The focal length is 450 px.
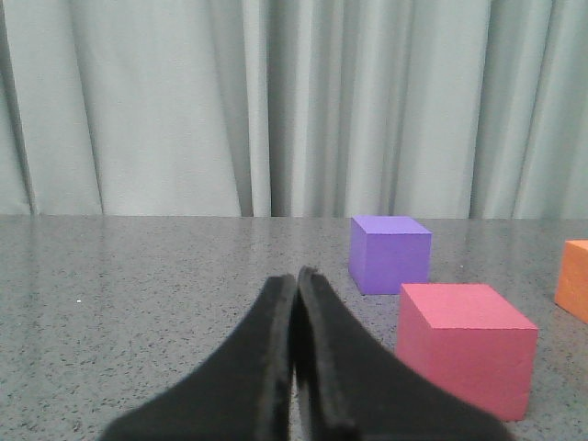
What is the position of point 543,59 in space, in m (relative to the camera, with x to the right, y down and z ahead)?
(0.363, -0.206, 0.663)

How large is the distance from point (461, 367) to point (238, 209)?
1.540 ft

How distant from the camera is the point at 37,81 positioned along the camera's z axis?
0.600 meters

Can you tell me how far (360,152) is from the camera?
0.669m

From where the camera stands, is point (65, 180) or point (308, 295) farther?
point (65, 180)

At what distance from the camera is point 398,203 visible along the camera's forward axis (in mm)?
724

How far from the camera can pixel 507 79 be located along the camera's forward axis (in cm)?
66.7

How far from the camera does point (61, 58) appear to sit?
0.598m

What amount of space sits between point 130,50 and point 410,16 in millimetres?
396

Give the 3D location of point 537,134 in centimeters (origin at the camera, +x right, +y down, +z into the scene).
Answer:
(36.3, -9.8, 68.0)

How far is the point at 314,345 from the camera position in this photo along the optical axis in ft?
0.275

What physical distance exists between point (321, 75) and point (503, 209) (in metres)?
0.353

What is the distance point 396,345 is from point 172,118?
1.514ft

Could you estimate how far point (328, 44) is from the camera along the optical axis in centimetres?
64.7

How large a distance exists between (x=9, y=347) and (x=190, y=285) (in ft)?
0.496

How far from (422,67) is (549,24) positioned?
189 mm

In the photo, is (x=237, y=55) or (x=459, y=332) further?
(x=237, y=55)

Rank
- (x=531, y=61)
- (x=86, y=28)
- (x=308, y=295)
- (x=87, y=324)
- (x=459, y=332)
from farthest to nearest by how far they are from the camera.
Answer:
1. (x=531, y=61)
2. (x=86, y=28)
3. (x=87, y=324)
4. (x=459, y=332)
5. (x=308, y=295)

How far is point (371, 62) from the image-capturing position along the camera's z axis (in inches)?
24.99

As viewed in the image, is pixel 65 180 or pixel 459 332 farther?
pixel 65 180

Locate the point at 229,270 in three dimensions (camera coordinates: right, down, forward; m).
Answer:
(-0.068, 0.073, 0.467)

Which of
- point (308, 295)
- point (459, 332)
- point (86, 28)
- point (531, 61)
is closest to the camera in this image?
point (308, 295)

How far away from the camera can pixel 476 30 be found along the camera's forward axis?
0.630 metres
